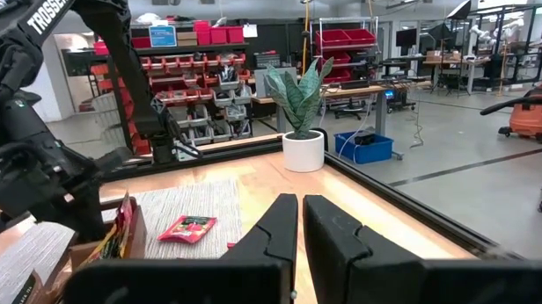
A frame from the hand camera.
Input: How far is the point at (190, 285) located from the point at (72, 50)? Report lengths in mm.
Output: 5619 millimeters.
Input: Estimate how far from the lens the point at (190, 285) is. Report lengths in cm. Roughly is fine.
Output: 4 centimeters.
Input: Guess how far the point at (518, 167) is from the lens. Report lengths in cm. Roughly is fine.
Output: 266 centimeters.
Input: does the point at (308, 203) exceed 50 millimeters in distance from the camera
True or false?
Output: True.
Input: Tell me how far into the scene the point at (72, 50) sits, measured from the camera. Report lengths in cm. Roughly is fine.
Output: 444 centimeters.
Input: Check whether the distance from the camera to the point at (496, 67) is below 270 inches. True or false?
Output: True.
